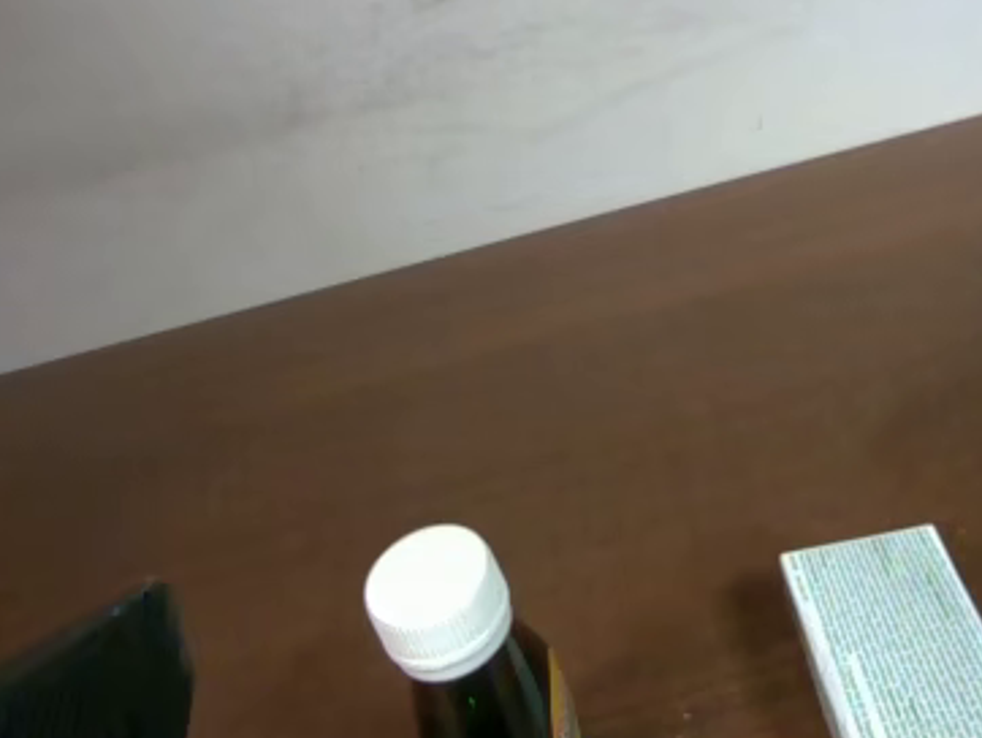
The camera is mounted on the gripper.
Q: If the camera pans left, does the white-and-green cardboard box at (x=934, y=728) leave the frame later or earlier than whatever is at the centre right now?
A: Earlier.
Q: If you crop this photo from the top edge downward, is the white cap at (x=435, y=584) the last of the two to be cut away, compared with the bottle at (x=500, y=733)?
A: No.
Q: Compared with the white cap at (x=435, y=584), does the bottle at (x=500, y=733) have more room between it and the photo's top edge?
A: Yes.
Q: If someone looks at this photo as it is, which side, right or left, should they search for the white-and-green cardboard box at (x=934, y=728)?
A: Right.
